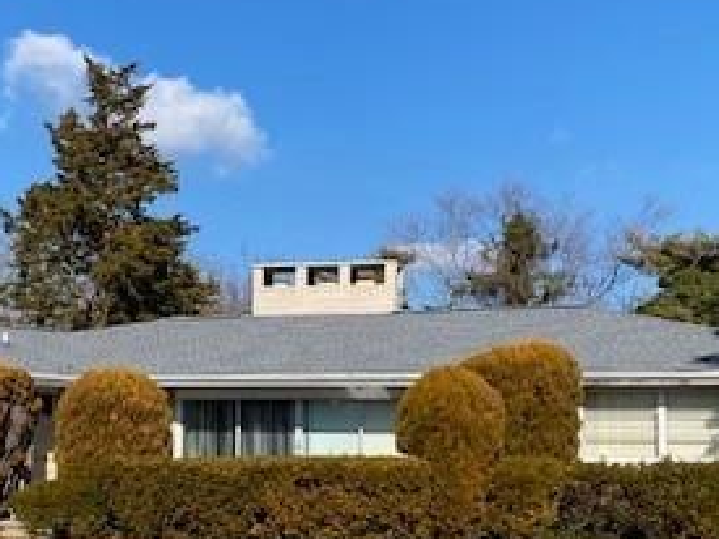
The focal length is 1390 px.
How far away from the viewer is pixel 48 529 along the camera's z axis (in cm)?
1744

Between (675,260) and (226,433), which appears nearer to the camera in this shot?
(226,433)

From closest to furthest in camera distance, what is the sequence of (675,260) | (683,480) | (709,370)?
(683,480), (709,370), (675,260)

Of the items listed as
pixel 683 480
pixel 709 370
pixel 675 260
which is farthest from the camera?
pixel 675 260

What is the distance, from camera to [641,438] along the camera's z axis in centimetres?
2222

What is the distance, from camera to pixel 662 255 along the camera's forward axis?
144ft

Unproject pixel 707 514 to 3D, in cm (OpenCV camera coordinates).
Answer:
(421, 299, 1717)

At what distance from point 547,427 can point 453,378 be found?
2.52 metres

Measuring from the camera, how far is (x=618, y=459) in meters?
22.3

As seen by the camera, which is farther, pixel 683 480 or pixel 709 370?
pixel 709 370

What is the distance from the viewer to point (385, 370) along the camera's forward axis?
2322cm

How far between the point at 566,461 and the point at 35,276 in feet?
94.1

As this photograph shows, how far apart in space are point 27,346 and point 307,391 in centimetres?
768

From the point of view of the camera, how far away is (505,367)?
18.8m

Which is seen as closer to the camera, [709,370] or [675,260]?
[709,370]

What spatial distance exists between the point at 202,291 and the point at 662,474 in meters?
29.4

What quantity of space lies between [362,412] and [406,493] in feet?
26.6

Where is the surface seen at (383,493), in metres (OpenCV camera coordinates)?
(0.27, 2.57, 15.90)

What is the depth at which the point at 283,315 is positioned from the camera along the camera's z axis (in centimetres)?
3021

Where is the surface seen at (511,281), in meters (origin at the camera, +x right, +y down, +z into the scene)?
(5.30, 0.44, 49.52)

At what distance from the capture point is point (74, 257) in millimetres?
43918

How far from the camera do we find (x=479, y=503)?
1603 centimetres

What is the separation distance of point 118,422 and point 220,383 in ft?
17.2
